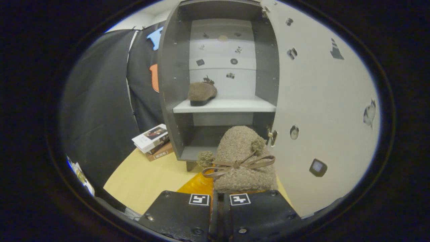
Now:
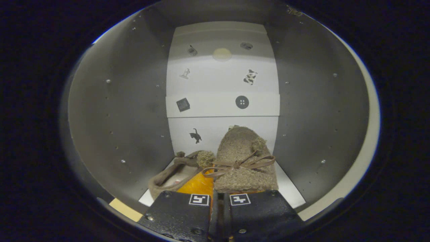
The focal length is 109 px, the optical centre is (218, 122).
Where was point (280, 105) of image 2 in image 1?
[255, 64]
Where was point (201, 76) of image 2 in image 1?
[211, 49]
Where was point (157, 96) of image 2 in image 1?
[187, 57]
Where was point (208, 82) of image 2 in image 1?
[215, 52]
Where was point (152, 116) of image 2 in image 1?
[185, 66]
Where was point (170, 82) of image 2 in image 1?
[193, 51]
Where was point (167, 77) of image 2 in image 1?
[191, 49]
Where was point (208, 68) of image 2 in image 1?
[215, 45]
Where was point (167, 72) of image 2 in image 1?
[190, 46]
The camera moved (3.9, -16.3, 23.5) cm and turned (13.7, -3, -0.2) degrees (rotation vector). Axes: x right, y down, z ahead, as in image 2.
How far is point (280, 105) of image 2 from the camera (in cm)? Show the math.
Match in image 1: (255, 64)
Lens distortion: too large to triangulate
Depth ~ 26.2 cm
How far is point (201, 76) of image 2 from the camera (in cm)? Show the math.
Match in image 1: (211, 49)
Lens distortion: too large to triangulate
Depth ~ 26.7 cm
